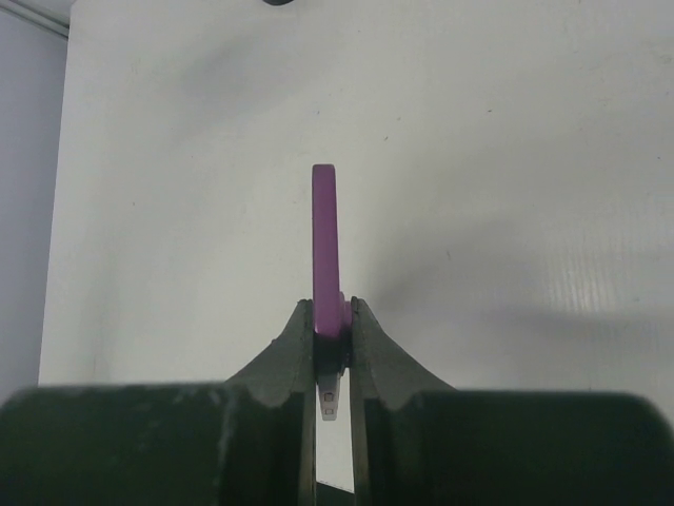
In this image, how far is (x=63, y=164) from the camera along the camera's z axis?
713mm

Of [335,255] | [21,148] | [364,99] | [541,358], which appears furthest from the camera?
[21,148]

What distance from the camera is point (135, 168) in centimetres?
54.5

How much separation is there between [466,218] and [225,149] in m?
0.27

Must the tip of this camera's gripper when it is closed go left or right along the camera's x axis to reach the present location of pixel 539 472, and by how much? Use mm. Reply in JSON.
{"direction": "right", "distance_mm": 16}

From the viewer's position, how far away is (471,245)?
0.26 meters

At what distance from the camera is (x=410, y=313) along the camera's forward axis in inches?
11.08

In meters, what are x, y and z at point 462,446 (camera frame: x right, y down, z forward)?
(0.009, 0.014, 0.031)

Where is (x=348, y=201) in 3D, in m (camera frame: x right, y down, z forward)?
(0.008, -0.044, 0.323)

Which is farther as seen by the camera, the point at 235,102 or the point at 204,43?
the point at 204,43

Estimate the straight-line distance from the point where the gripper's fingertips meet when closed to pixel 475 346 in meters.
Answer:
0.14

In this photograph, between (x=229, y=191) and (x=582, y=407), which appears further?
(x=229, y=191)

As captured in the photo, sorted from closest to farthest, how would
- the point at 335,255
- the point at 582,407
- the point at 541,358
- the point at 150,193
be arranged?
the point at 582,407, the point at 335,255, the point at 541,358, the point at 150,193

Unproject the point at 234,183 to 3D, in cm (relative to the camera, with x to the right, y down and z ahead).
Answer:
(-10.4, -7.5, 41.2)

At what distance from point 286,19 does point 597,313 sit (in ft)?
1.19

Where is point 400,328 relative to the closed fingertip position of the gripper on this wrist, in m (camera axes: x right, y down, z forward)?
(0.045, 0.031, 0.135)

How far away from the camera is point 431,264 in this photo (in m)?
0.28

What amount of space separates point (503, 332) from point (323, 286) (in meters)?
0.17

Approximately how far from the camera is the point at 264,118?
1.293 ft

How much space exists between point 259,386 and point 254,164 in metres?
0.35

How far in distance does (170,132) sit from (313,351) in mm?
476

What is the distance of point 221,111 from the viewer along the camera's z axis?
0.44m

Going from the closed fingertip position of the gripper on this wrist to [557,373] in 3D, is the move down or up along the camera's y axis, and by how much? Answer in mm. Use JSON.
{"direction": "down", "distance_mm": 45}

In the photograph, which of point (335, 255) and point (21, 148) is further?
point (21, 148)

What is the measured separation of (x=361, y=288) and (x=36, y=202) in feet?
2.44

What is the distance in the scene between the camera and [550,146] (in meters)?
0.24

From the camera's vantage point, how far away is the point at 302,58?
0.37 meters
